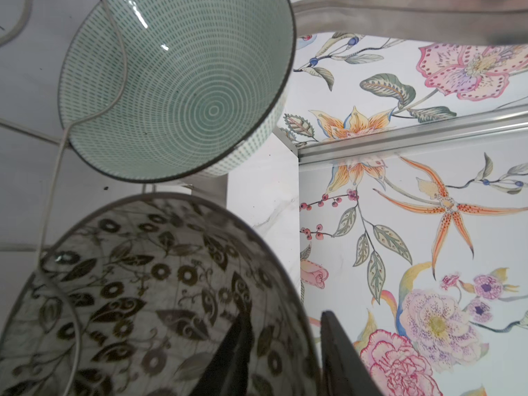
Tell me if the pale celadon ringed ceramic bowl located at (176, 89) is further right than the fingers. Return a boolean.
False
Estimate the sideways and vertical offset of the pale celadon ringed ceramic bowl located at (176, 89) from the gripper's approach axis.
Left 6.2 cm, up 7.6 cm.
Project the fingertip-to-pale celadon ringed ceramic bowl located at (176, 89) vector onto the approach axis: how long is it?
8.9 cm.
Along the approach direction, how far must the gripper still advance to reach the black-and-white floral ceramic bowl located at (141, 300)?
2.0 cm.
